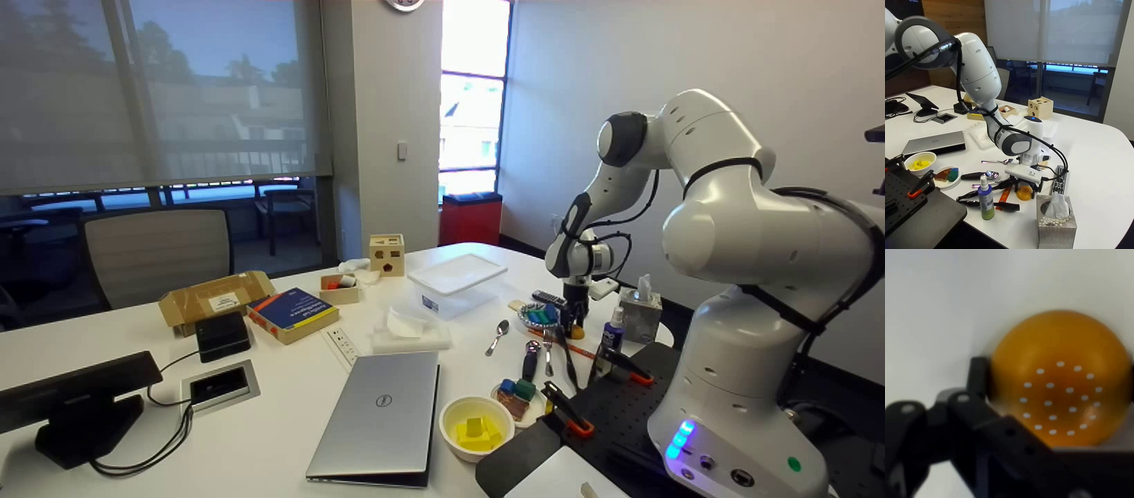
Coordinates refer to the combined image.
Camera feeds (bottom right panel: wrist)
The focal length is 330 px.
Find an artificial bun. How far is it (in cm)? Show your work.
Position in the image: (1062, 376)
Opposite edges: (1006, 333), (1123, 420)
Apparent size = √((1123 − 1006)² + (420 − 333)²) = 146 px
Real size ≈ 7.0 cm
Distance = focal length × real size ÷ apparent size = 330 × 7.0 ÷ 146 = 15.8 cm
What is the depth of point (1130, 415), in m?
0.18
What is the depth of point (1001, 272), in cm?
15.9
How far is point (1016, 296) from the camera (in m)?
0.16
